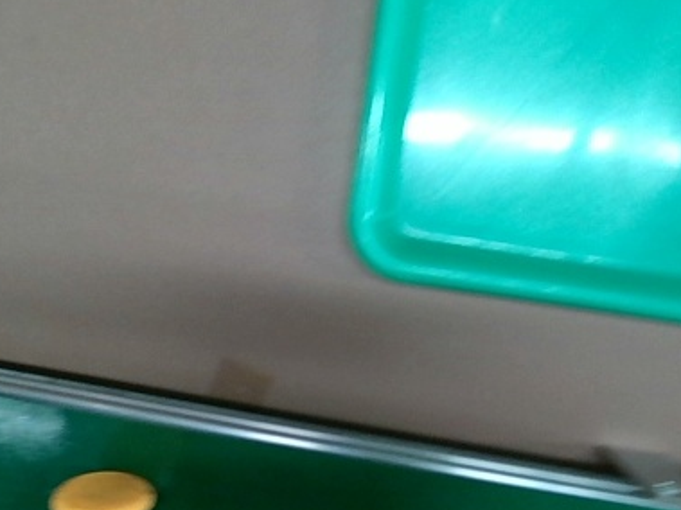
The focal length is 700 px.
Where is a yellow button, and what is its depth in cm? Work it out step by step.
Position in the image: (101, 501)
Opposite edges: (49, 501), (155, 501)
Size in the image = 155 − 49 = 106 px
Actual size ≈ 4.3 cm
Depth = focal length × actual size / size in the image = 700 × 4.3 / 106 = 28.4 cm
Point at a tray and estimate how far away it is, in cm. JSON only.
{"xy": [640, 110], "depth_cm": 32.9}
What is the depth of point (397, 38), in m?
0.316
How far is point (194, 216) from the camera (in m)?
0.350
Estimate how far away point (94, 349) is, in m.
0.366
